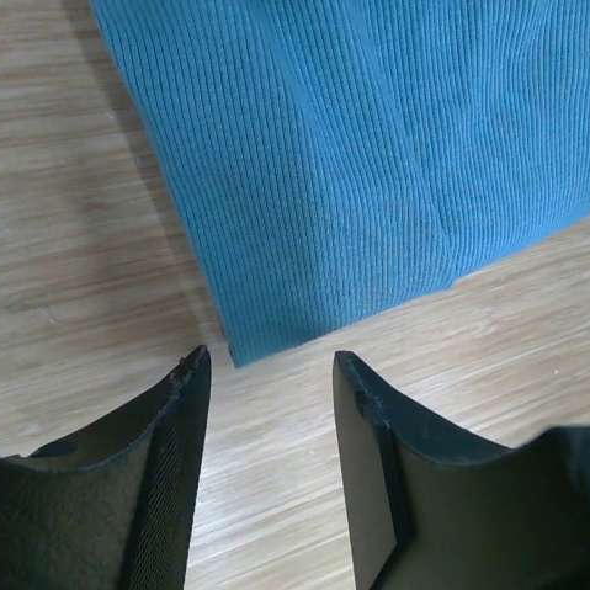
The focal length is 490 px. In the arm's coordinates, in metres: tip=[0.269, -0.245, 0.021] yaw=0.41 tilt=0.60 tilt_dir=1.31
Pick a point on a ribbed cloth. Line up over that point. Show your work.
Ribbed cloth: pixel (360, 153)
Where the gripper would land: (274, 357)
Gap right in the picture ~ 0.019 m
Gap up in the picture ~ 0.061 m
Picture right, in the arm's axes = (cos(yaw), sin(yaw)) = (cos(0.41), sin(0.41)) = (0.917, 0.399)
Picture up, in the arm's axes = (-sin(yaw), cos(yaw)) = (-0.399, 0.917)
Move = gap right * picture right + gap up * picture up = 0.019 * (0.917, 0.399) + 0.061 * (-0.399, 0.917) = (-0.007, 0.064) m
Target = tip + move = (0.269, -0.245) + (-0.007, 0.064) = (0.262, -0.181) m
Distance to move = sqrt((-0.007)**2 + 0.064**2) = 0.064 m
Lined up to begin with (within 0.02 m)? 0.064 >= 0.02, so no
